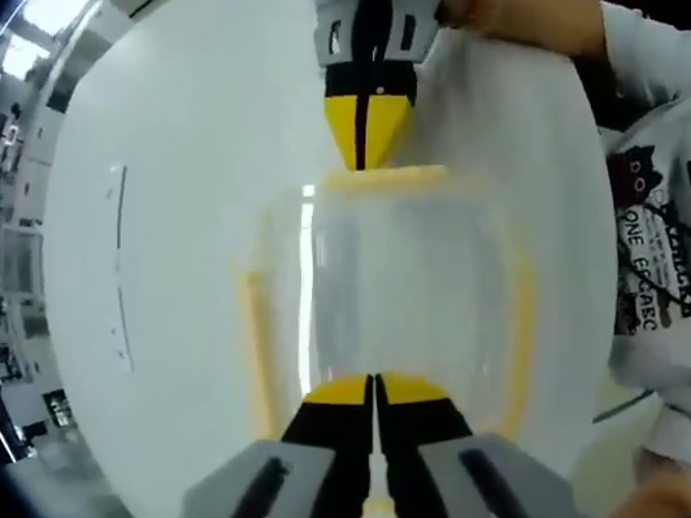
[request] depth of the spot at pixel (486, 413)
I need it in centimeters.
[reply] 18.3 centimeters
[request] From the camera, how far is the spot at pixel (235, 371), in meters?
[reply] 0.236 meters
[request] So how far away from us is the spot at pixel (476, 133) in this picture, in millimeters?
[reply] 188 millimeters
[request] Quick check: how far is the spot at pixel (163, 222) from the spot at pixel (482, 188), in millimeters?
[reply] 320 millimeters
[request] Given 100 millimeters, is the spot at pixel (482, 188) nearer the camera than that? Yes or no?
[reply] no
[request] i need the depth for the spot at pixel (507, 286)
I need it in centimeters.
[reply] 18.3 centimeters
